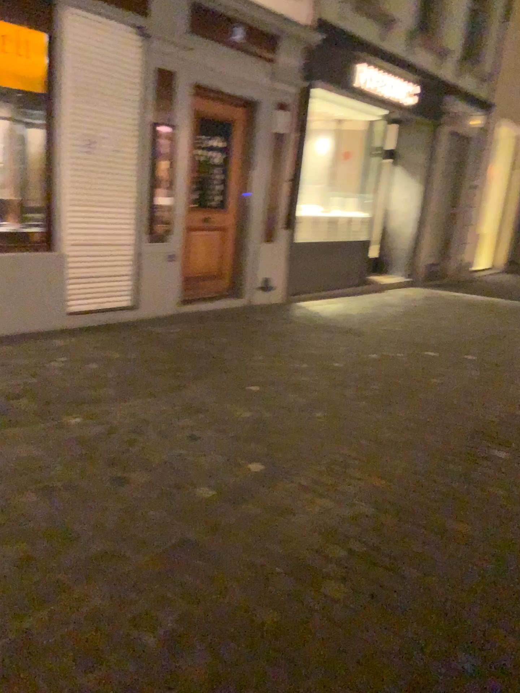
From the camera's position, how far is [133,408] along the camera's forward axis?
143 inches

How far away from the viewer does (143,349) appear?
15.7 ft

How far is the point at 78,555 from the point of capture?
221 centimetres

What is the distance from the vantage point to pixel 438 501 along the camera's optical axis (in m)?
2.89

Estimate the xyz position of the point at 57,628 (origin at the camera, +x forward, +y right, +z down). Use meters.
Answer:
(1.84, -0.65, 0.92)

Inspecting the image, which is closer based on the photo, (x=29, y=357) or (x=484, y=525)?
(x=484, y=525)

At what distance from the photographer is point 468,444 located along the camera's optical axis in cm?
366

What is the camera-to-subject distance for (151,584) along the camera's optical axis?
6.81 feet

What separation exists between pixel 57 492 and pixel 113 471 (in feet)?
1.05

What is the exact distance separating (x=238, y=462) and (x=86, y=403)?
1.11m

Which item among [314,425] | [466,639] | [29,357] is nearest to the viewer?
[466,639]

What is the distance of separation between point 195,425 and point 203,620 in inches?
65.9

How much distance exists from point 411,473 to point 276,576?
1.26m

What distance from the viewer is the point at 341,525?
8.50 feet

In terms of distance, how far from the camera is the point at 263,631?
6.21ft

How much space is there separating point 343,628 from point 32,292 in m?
3.82

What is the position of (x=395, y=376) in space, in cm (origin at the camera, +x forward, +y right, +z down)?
(495, 117, 32)

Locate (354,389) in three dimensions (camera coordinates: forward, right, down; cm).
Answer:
(448, 75, 40)

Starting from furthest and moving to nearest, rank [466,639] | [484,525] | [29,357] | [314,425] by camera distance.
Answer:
[29,357] → [314,425] → [484,525] → [466,639]

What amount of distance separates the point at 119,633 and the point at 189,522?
70 centimetres

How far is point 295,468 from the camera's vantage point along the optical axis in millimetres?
3117
